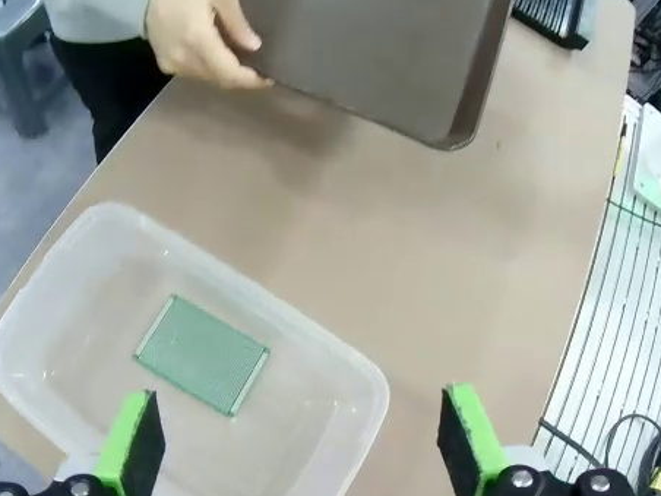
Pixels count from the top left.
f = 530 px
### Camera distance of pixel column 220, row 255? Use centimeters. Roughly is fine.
approx. 56 centimeters

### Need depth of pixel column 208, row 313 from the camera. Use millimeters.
approx. 532 millimeters

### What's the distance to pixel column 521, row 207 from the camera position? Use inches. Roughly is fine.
approx. 26 inches

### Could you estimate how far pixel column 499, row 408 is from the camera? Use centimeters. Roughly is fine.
approx. 57 centimeters

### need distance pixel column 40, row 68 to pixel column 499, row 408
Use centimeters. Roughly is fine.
approx. 166 centimeters

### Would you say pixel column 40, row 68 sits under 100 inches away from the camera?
yep

